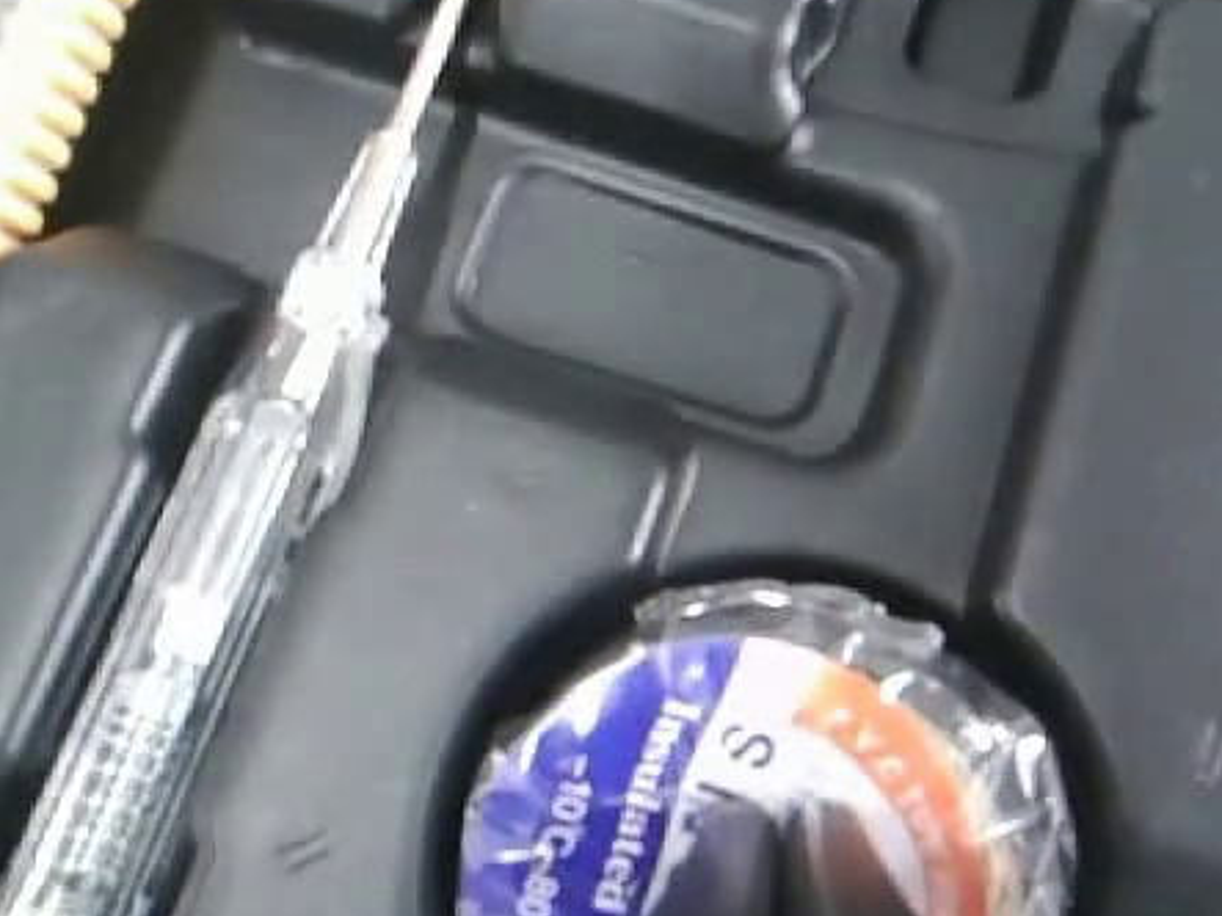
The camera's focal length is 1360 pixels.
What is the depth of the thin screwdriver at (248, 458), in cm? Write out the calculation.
Real size ≈ 1.4 cm
Edges: (199, 436), (338, 498)
Size in pixels = √((338 − 199)² + (498 − 436)²) = 152 px
Distance from the camera = focal length × real size ÷ size in pixels = 1360 × 1.4 ÷ 152 = 12.5 cm
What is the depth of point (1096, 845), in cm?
12.9
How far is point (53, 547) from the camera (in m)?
0.122
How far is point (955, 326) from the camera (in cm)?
14.2
